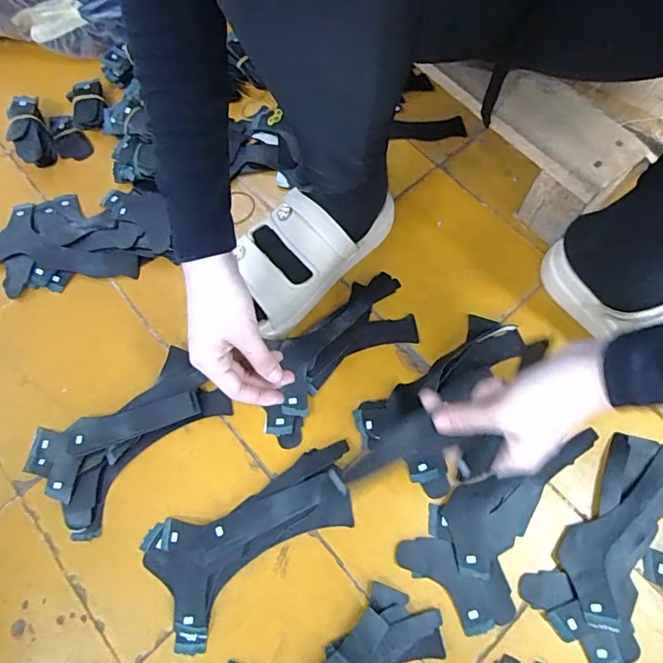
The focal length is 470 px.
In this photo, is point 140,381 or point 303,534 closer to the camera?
point 303,534

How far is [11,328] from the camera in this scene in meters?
0.55

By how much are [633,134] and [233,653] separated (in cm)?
63.2

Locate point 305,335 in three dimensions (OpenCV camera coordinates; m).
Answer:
(-0.028, 0.004, 0.515)

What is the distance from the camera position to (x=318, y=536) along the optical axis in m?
0.46

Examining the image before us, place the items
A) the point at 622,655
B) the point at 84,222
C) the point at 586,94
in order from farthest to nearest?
the point at 84,222 → the point at 586,94 → the point at 622,655

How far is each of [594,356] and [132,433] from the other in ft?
1.40

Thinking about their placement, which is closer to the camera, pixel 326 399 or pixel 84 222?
pixel 326 399

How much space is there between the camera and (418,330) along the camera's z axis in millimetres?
529

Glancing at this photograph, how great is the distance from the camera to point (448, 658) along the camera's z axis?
1.369 ft

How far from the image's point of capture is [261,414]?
49.5cm

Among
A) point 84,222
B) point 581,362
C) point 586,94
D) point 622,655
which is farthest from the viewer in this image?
point 84,222

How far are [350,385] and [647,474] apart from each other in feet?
1.00

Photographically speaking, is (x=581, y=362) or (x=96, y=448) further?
(x=96, y=448)

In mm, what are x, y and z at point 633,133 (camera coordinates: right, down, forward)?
(311, -203, 480)

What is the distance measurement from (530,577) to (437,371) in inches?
8.16

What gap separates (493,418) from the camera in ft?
1.10

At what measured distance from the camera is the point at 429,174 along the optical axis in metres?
0.60

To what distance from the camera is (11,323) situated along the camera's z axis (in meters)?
0.55

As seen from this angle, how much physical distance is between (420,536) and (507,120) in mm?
430

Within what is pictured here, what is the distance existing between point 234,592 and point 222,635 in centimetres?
3.6

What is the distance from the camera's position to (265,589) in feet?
1.45

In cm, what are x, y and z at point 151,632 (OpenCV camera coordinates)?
(-16.3, 27.2, 43.2)
